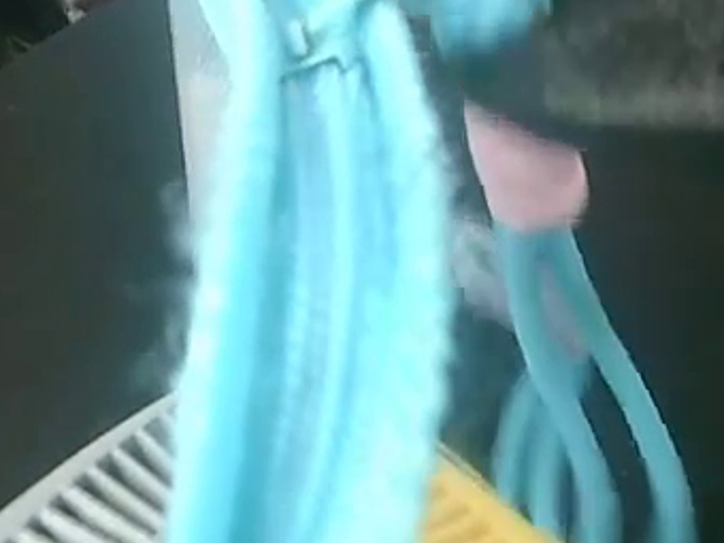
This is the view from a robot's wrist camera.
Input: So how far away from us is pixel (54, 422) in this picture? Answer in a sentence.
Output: I'd estimate 365 mm.
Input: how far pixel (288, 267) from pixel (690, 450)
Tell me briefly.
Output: approx 218 mm
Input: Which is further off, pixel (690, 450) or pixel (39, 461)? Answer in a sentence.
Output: Pixel (39, 461), it's more distant.
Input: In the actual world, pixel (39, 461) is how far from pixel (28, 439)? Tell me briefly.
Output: 13 mm or so.
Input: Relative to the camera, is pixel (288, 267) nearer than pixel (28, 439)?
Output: Yes.
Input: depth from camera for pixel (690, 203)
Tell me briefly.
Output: Estimated at 347 mm.
